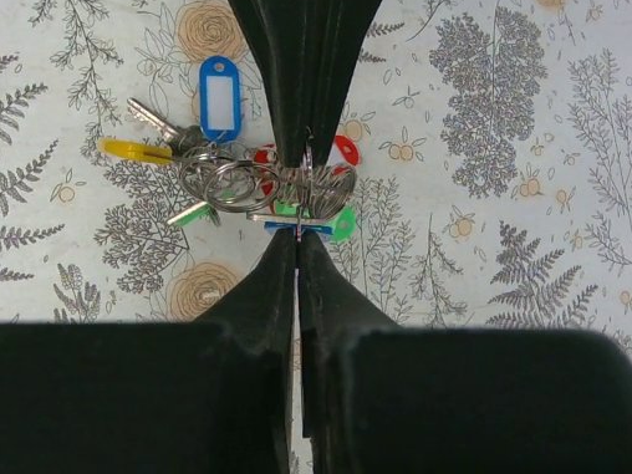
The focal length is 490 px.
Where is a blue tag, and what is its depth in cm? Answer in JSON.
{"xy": [219, 81], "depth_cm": 26.8}
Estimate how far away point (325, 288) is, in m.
0.096
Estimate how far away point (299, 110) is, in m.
0.123
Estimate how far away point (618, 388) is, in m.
0.031
